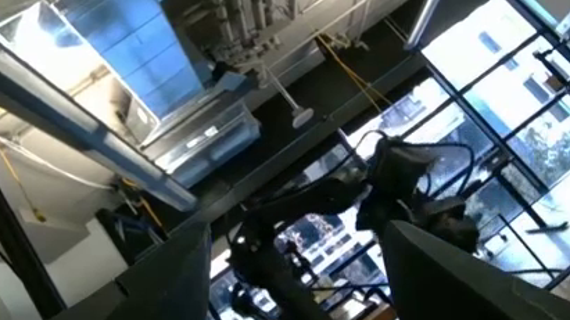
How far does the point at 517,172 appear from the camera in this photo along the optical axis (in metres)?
4.202

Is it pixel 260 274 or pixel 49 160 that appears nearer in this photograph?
pixel 260 274

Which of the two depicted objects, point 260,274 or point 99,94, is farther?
point 99,94

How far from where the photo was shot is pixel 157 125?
3545 millimetres

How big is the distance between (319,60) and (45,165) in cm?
293.8

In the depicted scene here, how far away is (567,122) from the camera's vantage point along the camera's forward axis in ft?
13.483

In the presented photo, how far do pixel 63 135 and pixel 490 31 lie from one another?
4.006 meters

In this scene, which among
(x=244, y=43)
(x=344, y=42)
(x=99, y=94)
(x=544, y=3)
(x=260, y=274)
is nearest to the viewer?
(x=260, y=274)

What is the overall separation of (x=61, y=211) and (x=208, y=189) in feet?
5.028

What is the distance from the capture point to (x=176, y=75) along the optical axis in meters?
3.106

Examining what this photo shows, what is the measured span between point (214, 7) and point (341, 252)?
2384 mm

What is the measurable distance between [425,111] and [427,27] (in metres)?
0.875

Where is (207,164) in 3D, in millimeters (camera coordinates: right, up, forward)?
(-847, -47, 4907)

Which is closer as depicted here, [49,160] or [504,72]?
[49,160]

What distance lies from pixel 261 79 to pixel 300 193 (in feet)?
12.243

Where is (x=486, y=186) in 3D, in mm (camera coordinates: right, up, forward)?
(1870, -248, 4301)

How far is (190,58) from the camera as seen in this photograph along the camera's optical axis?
3.051 meters

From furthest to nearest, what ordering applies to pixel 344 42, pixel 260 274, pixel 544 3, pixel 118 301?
pixel 344 42
pixel 544 3
pixel 260 274
pixel 118 301

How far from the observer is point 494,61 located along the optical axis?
14.569 feet

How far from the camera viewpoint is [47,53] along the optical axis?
223.1cm

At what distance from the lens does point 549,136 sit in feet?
13.616

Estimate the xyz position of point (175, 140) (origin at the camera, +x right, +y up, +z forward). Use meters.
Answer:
(-1.025, 0.179, 4.204)

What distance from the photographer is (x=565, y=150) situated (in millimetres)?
4091
